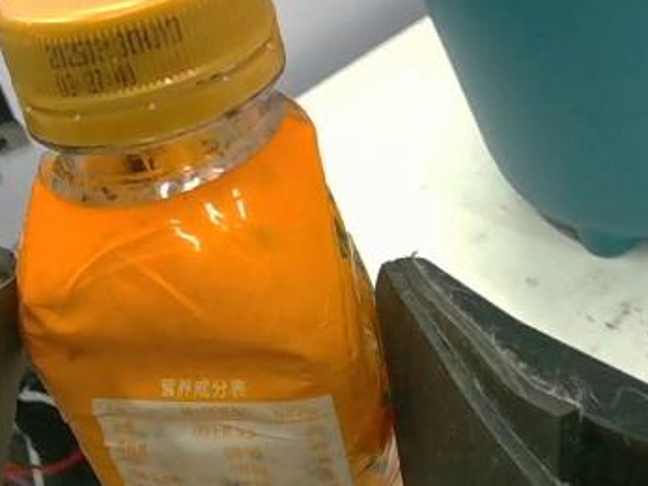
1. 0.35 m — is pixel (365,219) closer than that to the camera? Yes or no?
No.
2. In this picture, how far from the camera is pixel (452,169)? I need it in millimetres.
660 mm.
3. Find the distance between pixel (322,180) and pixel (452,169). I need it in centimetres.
54.7 cm.
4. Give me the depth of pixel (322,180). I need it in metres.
0.125 m.
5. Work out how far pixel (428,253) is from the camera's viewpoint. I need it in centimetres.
60.4 cm.
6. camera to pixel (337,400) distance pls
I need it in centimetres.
12.1 cm.
